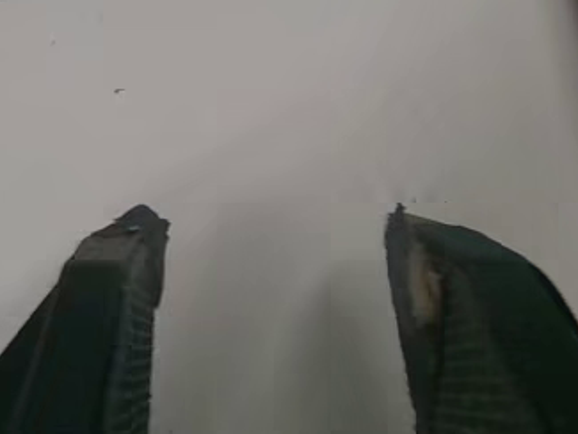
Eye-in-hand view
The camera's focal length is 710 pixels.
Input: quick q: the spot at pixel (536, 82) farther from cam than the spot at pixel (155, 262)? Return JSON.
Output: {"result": true}
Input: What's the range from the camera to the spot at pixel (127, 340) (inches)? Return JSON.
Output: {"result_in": 2.9}
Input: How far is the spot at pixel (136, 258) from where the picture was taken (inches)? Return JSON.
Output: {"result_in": 3.2}
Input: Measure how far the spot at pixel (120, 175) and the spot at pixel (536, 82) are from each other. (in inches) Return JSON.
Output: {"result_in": 3.4}
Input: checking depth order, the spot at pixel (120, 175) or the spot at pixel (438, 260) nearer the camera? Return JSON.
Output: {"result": "spot at pixel (438, 260)"}
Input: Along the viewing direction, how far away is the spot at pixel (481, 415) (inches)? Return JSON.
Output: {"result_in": 2.8}
